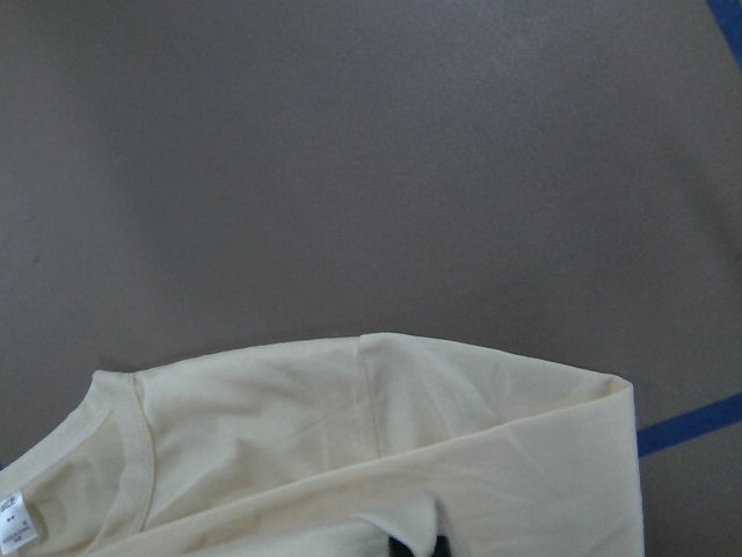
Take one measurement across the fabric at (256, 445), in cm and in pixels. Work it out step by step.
Real size ≈ 28.2 cm
Edge pixels: (37, 445), (635, 445)
Apparent size = 635 - 37 = 598 px
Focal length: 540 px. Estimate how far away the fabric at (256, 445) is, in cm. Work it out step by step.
Depth = focal length * real size / apparent size = 540 * 28.2 / 598 = 25.5 cm
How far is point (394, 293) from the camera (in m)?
0.231
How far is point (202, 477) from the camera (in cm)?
25.1
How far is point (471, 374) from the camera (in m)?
0.220
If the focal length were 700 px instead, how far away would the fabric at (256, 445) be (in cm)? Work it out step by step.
Depth = focal length * real size / apparent size = 700 * 28.2 / 598 = 33.0 cm
